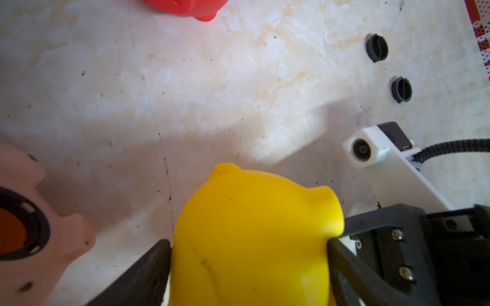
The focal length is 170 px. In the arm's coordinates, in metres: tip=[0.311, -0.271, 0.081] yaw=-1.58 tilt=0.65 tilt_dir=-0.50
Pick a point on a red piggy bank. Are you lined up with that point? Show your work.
Red piggy bank: at (186, 10)
Where the gripper would land if it went straight down: (247, 248)
Error right in the image ~ -0.035 m
Error up in the image ~ 0.151 m
Image right, in the arm's axes = (cos(yaw), sin(yaw)) = (cos(-1.58), sin(-1.58)) = (-0.009, -1.000)
Image up, in the arm's axes = (-sin(yaw), cos(yaw)) = (1.000, -0.009)
Move = error right * image right + error up * image up = -0.035 * (-0.009, -1.000) + 0.151 * (1.000, -0.009) = (0.151, 0.034) m
Goal = tip + move = (0.311, -0.271) + (0.151, 0.034) = (0.462, -0.237) m
Distance to move = sqrt(0.151**2 + 0.034**2) = 0.155 m
Lined up (within 0.02 m)? 0.155 >= 0.02, so no
